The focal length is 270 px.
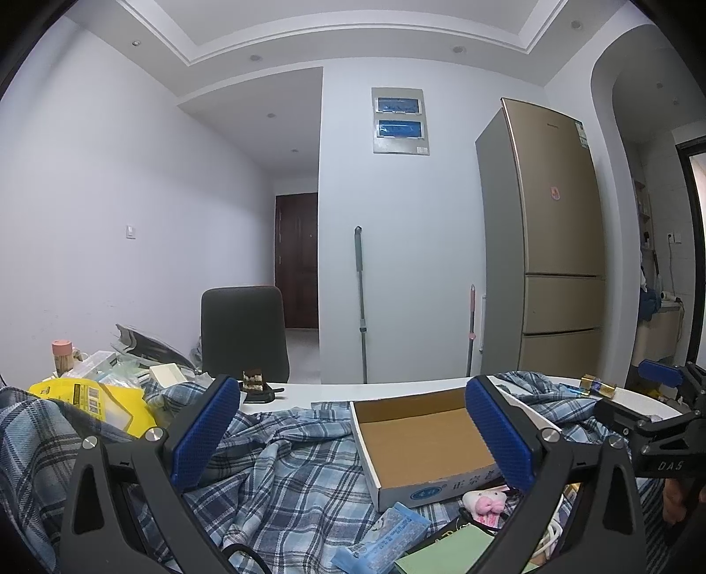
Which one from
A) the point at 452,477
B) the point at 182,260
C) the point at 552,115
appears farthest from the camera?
the point at 182,260

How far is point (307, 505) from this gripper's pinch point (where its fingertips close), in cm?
19.4

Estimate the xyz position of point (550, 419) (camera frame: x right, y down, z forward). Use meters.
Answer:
(0.301, 0.185, 0.301)

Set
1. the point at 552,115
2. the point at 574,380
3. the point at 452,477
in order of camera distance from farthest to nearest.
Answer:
the point at 552,115, the point at 574,380, the point at 452,477

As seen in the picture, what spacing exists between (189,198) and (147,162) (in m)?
0.630

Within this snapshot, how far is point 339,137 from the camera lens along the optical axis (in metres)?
1.417

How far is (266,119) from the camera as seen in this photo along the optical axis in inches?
84.36

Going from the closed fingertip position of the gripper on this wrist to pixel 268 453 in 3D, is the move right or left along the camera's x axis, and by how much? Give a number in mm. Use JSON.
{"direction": "left", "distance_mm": 95}

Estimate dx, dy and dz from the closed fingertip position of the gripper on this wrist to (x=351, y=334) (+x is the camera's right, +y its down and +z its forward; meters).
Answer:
(-0.012, 0.173, 1.388)

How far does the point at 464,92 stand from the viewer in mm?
1305

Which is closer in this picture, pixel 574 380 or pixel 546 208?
pixel 574 380

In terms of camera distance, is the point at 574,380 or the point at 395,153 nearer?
the point at 574,380

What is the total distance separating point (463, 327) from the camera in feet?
4.814

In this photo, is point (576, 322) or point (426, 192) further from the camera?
point (426, 192)

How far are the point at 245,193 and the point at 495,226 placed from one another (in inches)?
116.49

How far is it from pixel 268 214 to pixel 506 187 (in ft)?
11.811

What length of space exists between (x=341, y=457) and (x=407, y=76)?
6.556 ft

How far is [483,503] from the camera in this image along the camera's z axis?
17.1cm

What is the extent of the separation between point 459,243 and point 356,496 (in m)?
1.432

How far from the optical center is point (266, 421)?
0.343 meters

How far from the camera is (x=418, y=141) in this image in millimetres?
1380

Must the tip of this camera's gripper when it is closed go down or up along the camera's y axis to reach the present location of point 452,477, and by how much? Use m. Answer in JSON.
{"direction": "down", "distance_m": 0.136}

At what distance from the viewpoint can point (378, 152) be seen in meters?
1.412

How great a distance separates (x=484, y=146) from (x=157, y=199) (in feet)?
7.303

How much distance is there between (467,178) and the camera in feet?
4.522

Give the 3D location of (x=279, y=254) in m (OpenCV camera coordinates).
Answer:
(-1.175, -0.699, 4.187)

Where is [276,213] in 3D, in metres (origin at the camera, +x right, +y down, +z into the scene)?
(-1.257, -1.368, 4.151)
